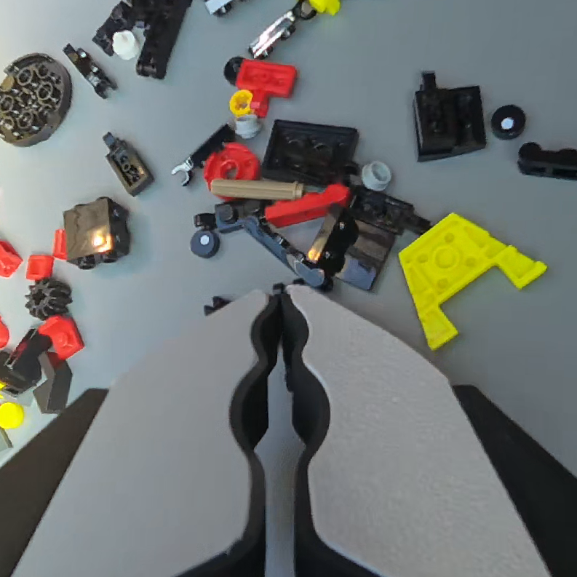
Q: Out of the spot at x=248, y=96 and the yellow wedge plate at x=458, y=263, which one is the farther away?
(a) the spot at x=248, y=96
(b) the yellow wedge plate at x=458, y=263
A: a
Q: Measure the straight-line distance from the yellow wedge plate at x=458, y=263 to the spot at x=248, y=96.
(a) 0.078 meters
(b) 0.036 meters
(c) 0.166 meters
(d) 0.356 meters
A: a
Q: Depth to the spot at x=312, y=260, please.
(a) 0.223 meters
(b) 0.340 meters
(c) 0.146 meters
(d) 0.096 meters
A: c
